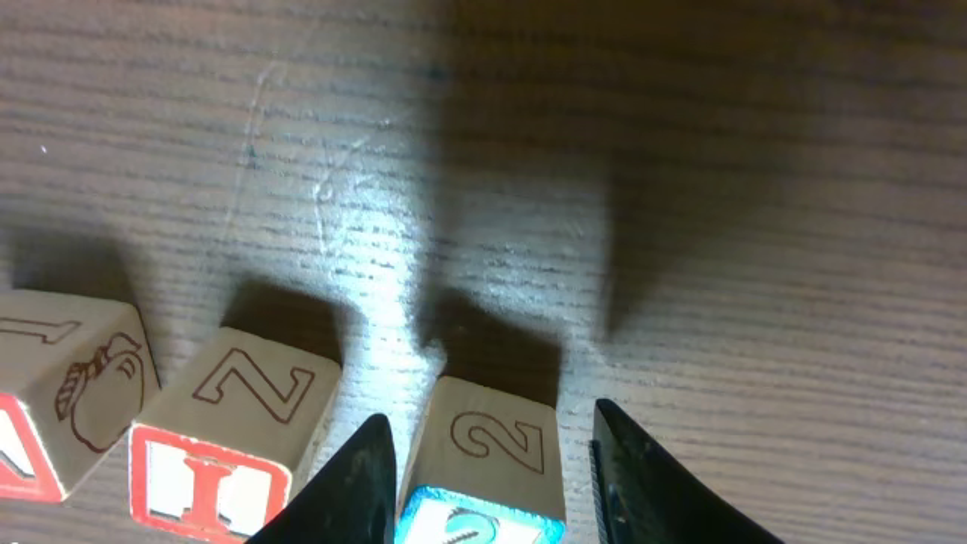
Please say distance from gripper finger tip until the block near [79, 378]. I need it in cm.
7.9 centimetres.

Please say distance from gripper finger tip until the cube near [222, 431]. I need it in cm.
4.7 centimetres.

